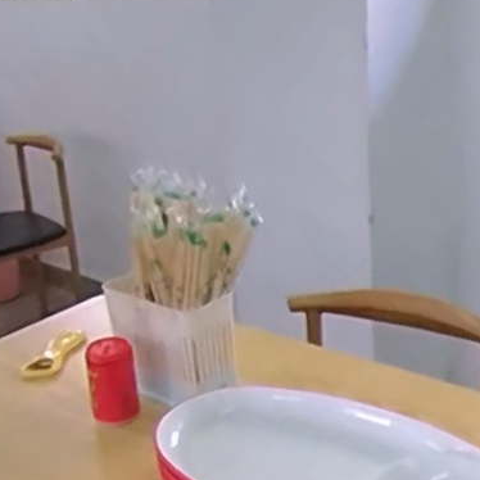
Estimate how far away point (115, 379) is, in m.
0.781
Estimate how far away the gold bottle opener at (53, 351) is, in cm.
96.0
